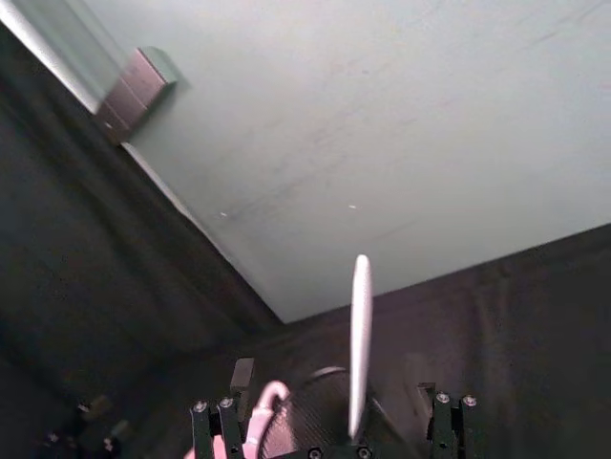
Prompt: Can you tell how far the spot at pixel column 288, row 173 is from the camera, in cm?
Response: About 82.8 cm.

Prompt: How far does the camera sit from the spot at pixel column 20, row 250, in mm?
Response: It's about 815 mm away.

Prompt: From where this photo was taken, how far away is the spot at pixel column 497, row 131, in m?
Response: About 0.629 m from the camera.

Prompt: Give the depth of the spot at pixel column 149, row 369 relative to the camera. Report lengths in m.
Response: Approximately 0.882 m.

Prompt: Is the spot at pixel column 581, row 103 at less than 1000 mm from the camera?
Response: yes

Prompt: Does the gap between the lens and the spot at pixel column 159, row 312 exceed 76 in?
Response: no

